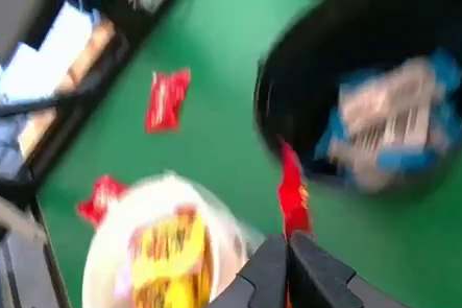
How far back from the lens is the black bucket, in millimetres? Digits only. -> 258
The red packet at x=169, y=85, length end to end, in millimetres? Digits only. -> 84
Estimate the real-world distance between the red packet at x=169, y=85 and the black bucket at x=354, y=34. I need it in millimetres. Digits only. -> 290
